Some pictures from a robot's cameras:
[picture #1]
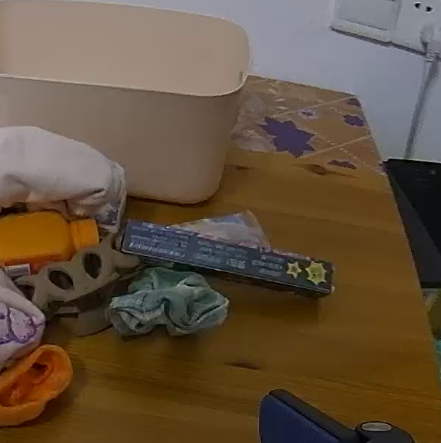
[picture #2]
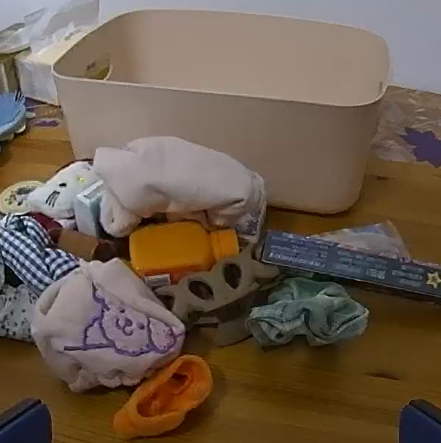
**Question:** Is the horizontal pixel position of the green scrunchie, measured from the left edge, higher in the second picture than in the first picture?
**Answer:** yes

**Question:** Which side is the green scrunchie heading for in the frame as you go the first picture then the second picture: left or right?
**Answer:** right

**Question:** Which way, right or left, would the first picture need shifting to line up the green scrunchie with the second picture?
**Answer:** right

